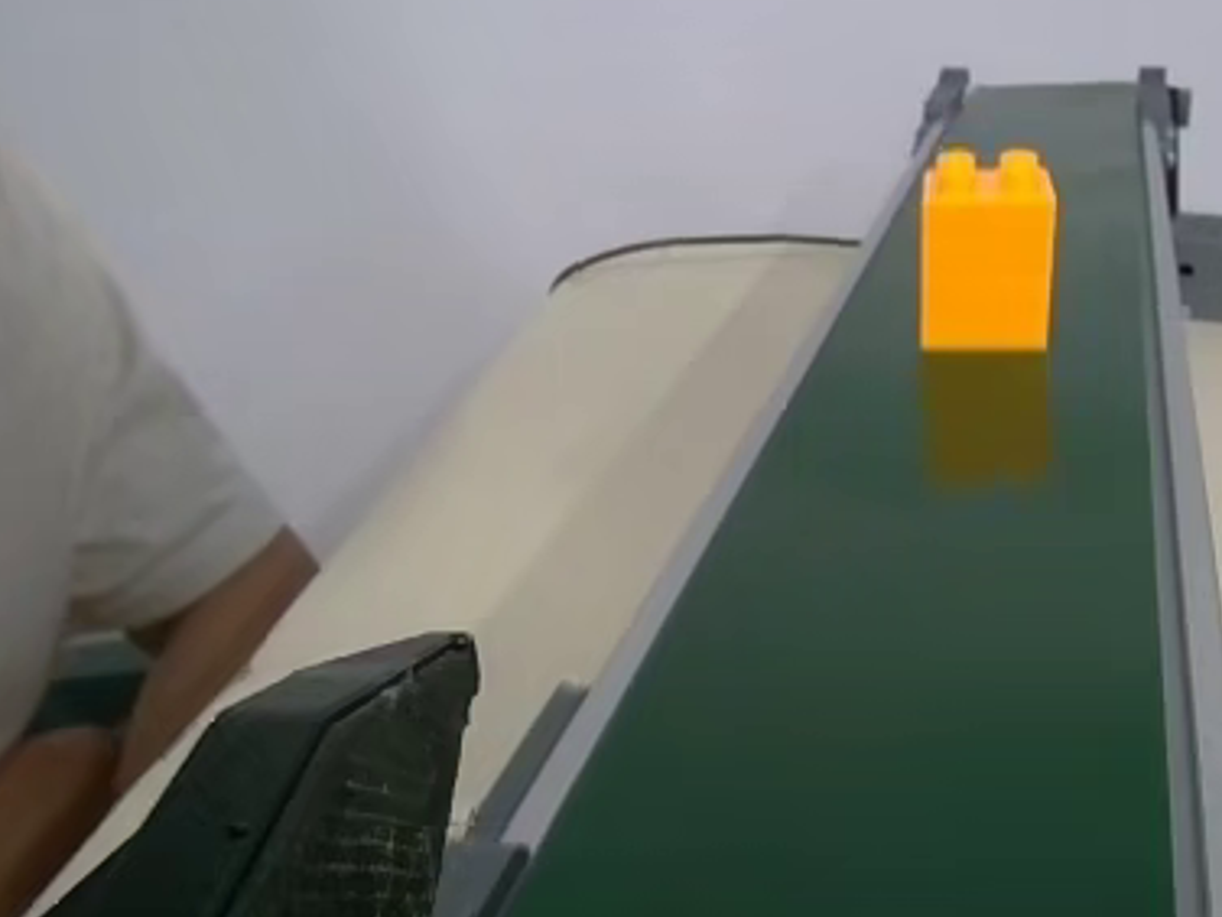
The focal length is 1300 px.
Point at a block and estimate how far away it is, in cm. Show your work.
Pixel: (986, 287)
Edges: (988, 170), (988, 349)
Apparent size = 349 − 170 = 179 px
Actual size ≈ 4.0 cm
Distance from the camera = focal length × actual size ÷ apparent size = 1300 × 4.0 ÷ 179 = 29.1 cm
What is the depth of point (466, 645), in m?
0.11
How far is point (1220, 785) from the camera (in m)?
0.16
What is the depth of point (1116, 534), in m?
0.22
